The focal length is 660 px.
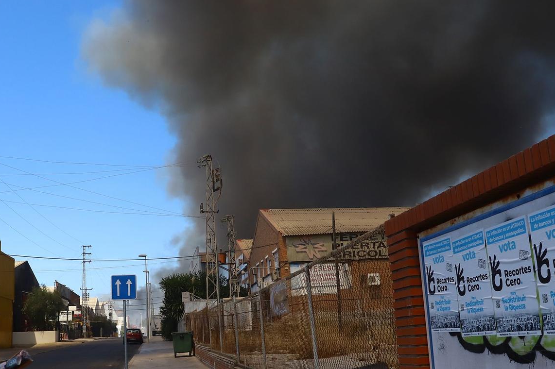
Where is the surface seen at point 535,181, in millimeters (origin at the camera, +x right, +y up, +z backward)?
(1303, 11, -3470)

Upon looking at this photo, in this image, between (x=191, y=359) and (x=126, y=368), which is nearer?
(x=126, y=368)

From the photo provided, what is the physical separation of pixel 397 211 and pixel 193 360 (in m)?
30.0

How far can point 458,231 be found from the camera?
4.22 meters

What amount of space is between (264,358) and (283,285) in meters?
1.96

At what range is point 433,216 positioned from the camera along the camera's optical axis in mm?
4487

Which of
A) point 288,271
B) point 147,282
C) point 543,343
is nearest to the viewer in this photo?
point 543,343

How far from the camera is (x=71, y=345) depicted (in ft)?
151

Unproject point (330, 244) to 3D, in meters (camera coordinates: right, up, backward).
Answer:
(3.33, -3.82, -42.28)

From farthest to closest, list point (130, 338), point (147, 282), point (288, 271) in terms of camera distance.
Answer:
point (147, 282)
point (130, 338)
point (288, 271)

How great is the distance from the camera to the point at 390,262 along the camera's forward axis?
5260mm

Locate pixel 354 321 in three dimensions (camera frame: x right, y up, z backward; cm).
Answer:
(72, -131, -635)

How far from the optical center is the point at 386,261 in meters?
5.64

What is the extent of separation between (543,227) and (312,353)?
5.10 meters

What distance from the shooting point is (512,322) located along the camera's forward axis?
363cm

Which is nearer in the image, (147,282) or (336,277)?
(336,277)

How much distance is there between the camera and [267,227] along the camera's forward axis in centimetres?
4584

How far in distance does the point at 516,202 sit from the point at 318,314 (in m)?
4.06

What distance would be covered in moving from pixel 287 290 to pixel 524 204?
5469 millimetres

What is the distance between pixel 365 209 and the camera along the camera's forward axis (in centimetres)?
4974

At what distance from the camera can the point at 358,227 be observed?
148ft

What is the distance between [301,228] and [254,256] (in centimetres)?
803
